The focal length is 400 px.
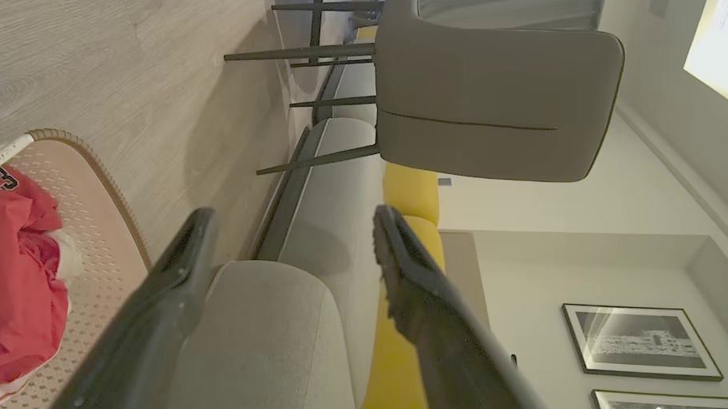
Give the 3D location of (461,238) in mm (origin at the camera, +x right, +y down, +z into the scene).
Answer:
(652, 223, 2832)

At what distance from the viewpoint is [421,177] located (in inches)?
100.22

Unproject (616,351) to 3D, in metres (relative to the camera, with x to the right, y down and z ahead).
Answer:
(1.441, 0.844, 2.530)

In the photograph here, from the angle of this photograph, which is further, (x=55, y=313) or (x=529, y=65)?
(x=529, y=65)

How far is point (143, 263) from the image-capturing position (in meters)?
0.49

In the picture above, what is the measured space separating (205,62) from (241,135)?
0.27m

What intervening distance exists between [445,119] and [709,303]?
2734 mm

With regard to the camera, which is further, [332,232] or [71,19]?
[332,232]

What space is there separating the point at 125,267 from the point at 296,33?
1.44 m

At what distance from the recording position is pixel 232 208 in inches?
42.22

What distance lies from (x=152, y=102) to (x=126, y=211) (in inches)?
13.73

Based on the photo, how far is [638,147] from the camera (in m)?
3.56

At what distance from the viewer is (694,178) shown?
126.74 inches

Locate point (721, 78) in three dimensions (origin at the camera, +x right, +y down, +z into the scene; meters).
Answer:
(2.237, -0.793, 2.641)

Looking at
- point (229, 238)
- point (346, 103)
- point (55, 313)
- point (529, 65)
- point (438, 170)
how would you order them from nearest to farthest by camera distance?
1. point (55, 313)
2. point (529, 65)
3. point (229, 238)
4. point (438, 170)
5. point (346, 103)

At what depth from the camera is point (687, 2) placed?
10.091 ft

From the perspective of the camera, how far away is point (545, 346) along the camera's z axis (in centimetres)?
255.2

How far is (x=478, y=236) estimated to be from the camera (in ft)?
9.55

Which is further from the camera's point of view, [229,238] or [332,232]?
[332,232]

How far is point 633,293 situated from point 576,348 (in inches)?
24.69

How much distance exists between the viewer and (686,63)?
2907 mm

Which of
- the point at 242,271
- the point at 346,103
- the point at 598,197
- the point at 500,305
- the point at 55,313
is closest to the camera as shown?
the point at 55,313

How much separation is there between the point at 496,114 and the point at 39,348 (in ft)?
3.25
